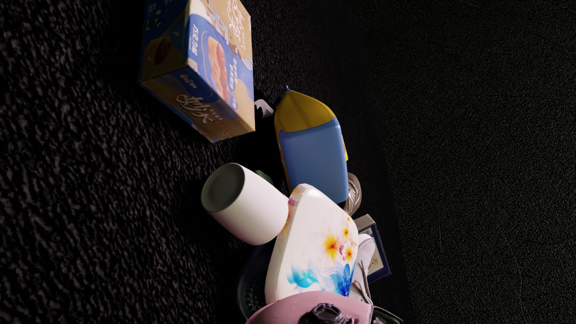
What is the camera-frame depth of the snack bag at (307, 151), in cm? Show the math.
Edge pixels: (309, 96), (335, 202)
Physical size across the line of sight ~ 19.9 cm
Apparent size = sqrt((335 - 309)**2 + (202 - 96)**2) = 109 px
Focal length ~ 410 px
Distance from the camera = focal length * physical size / apparent size = 410 * 19.9 / 109 = 74.9 cm
